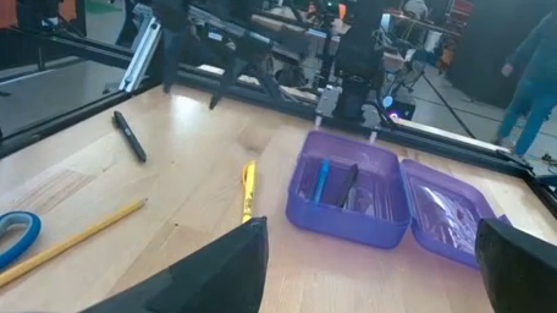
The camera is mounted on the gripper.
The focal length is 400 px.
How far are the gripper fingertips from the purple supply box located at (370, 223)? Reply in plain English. Straight-line range from the fingertips to the purple supply box located at (370, 223): 30.2 centimeters.
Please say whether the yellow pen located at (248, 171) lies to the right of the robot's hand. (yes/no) No.
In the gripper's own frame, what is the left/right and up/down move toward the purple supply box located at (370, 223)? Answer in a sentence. The in-plane displacement from the gripper axis to the purple supply box located at (370, 223) amounts to 2.3 centimeters to the right and 13.1 centimeters down.
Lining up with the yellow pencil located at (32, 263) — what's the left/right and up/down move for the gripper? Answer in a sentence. Relative to where the gripper currently aims, the yellow pencil located at (32, 263) lies 23.3 centimeters to the left and 10.3 centimeters down.
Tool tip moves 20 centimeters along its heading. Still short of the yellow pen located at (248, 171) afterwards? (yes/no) Yes.
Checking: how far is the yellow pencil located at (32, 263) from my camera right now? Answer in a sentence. From where the picture was taken, the yellow pencil located at (32, 263) is about 28.6 centimeters away.
